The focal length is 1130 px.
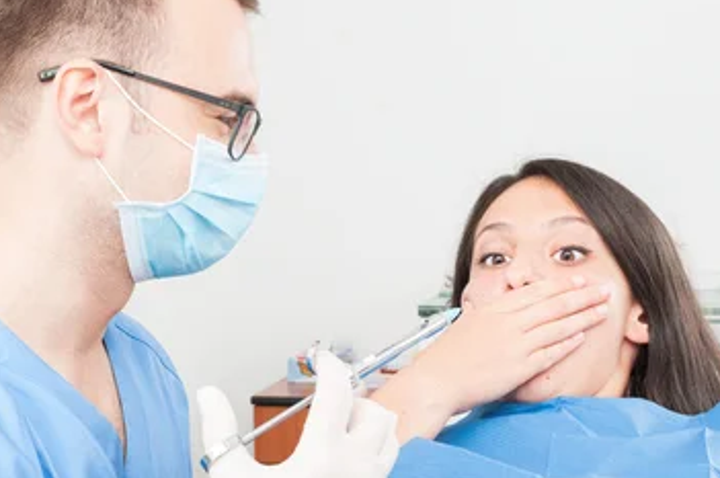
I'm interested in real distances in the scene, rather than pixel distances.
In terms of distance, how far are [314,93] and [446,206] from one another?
60 cm

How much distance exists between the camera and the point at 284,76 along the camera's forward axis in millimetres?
3978

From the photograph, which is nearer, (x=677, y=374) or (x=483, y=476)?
(x=483, y=476)

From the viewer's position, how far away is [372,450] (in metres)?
1.03

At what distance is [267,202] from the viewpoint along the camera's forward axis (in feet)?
13.0

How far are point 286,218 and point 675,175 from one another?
1.31m

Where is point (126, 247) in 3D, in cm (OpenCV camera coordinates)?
(-26, 1, 123)

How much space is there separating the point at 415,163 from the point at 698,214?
939 mm

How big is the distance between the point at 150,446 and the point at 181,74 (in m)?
0.45

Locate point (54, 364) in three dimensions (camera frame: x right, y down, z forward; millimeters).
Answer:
(-337, 138, 1237)

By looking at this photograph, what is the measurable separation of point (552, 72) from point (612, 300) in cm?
235

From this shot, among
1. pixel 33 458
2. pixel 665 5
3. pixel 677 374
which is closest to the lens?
pixel 33 458

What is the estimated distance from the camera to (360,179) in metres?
3.93

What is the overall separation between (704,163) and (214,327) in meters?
1.76

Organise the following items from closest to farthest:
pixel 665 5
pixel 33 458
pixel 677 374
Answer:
1. pixel 33 458
2. pixel 677 374
3. pixel 665 5

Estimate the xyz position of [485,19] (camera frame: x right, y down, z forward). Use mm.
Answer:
(416, -730, 3825)

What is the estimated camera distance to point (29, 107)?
1224 millimetres

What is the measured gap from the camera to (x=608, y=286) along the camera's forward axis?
4.99 feet

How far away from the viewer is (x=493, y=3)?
3.82 m

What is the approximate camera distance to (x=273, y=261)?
3.99m

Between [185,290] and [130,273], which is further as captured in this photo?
[185,290]

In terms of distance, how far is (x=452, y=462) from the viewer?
130 cm

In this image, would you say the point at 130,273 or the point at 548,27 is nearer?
the point at 130,273
